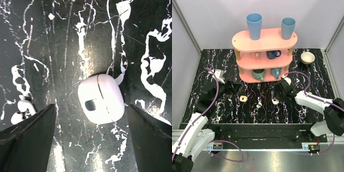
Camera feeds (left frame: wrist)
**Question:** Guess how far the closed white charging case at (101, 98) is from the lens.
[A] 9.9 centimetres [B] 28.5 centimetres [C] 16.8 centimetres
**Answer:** [C] 16.8 centimetres

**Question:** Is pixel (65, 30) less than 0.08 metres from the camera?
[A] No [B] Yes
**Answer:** [A] No

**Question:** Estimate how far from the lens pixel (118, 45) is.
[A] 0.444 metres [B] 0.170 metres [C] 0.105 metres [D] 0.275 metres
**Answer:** [B] 0.170 metres

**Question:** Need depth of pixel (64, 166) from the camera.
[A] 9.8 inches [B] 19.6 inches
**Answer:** [A] 9.8 inches

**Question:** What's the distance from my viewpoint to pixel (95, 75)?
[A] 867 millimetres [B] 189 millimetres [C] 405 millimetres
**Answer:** [B] 189 millimetres

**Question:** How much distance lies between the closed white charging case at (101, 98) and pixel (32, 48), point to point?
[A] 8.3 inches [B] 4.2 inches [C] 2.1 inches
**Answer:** [B] 4.2 inches

